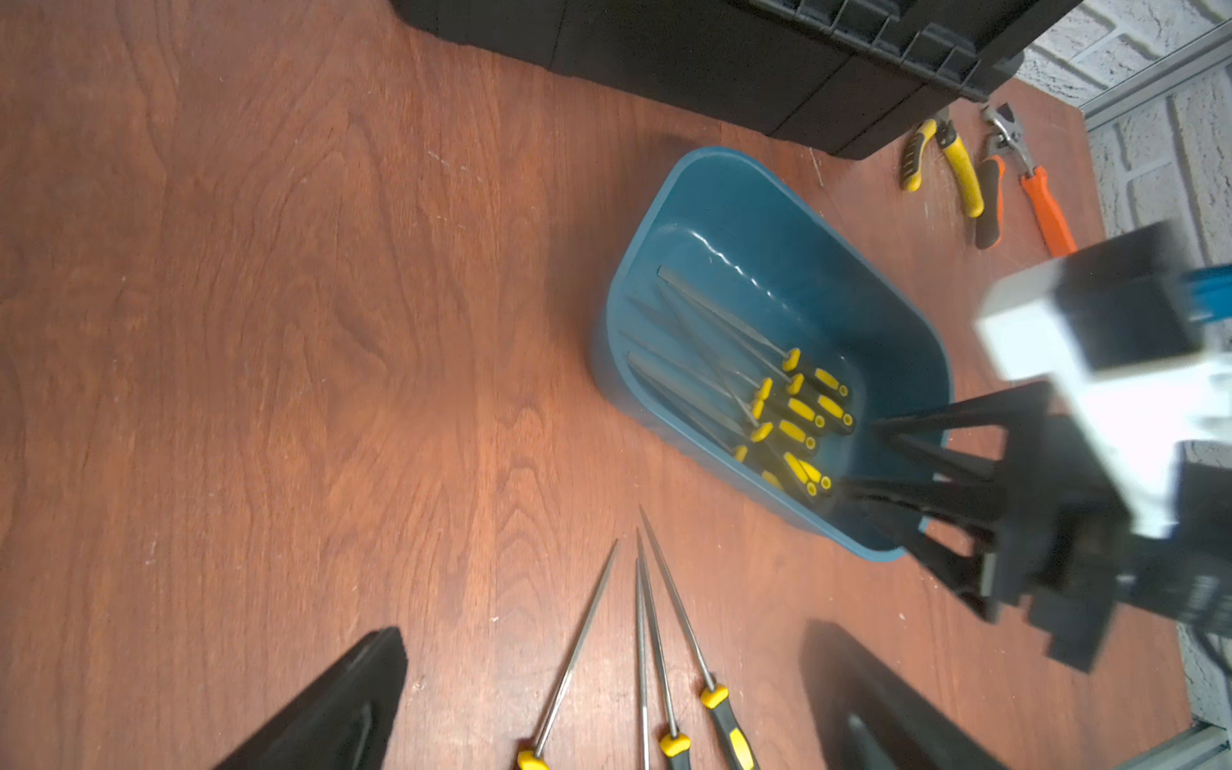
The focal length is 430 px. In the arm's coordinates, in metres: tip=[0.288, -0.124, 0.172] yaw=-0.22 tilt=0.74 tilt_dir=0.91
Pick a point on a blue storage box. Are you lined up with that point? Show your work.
Blue storage box: pixel (729, 228)
Spot straight below the gripper: (505, 539)
Offset right in the image ≈ 0.142 m
Offset up in the image ≈ 0.194 m
Image right, in the arm's axes = (cos(yaw), sin(yaw)) = (cos(-0.22), sin(-0.22)) = (0.976, -0.218)
Image up, in the arm's axes = (-sin(yaw), cos(yaw)) = (0.218, 0.976)
Move = offset right × image right + offset up × image up = 0.142 × (0.976, -0.218) + 0.194 × (0.218, 0.976) = (0.181, 0.158) m
New position = tip + move = (0.288, -0.124) + (0.181, 0.158) = (0.469, 0.034) m
Distance to move = √(0.181² + 0.158²) = 0.240 m
Lined up (within 0.02 m)? 0.240 ≥ 0.02, so no
